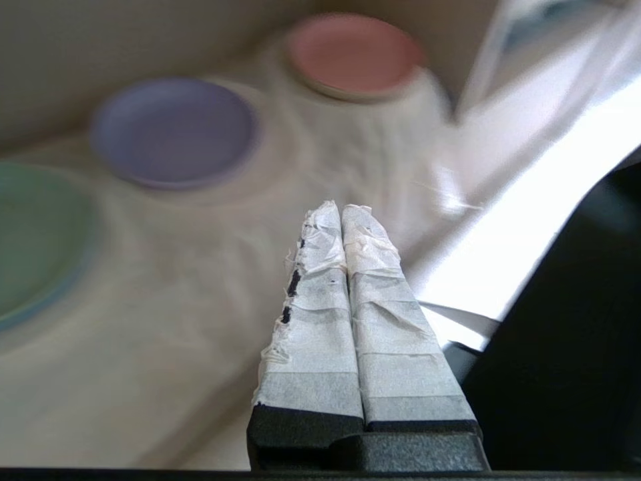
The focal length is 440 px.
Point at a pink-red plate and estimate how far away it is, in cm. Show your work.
Pixel: (354, 54)
Opposite edges: (288, 45), (418, 67)
Span in pixels = sqrt((418 - 288)^2 + (67 - 45)^2) = 132 px
Real span ≈ 19.7 cm
Distance from the camera = focal length * real span / span in pixels = 440 * 19.7 / 132 = 65.7 cm
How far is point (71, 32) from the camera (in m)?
0.524
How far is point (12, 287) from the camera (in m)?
0.366
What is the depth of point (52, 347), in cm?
35.6
